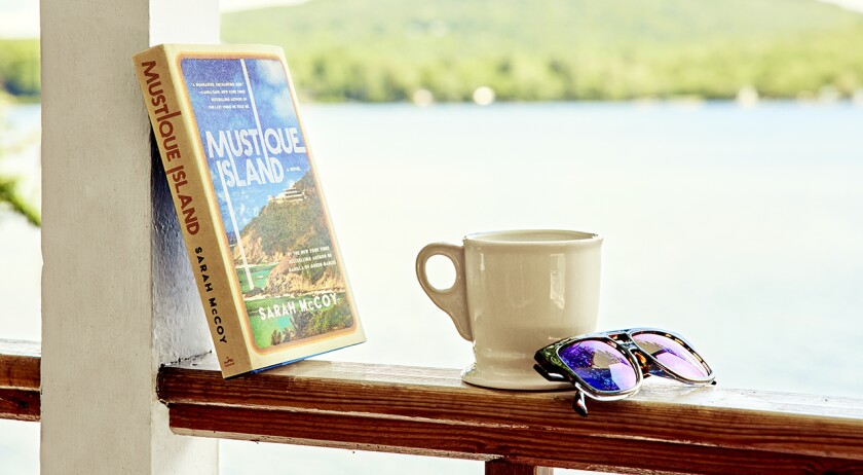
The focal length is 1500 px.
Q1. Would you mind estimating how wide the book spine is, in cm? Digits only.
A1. 2.7

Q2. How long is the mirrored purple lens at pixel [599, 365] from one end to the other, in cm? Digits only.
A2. 5.3

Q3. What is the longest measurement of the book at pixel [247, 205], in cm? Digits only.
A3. 23.4

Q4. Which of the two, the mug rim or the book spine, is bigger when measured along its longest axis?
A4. book spine

